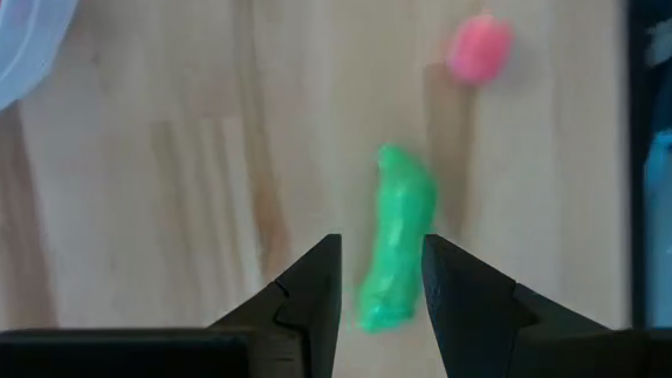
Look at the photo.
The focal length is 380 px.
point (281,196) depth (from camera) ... 19.6 centimetres
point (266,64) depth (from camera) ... 18.6 centimetres
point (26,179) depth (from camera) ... 16.6 centimetres
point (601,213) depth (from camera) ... 24.5 centimetres
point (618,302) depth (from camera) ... 25.7 centimetres
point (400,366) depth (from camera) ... 22.0 centimetres
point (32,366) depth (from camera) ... 3.6 centimetres
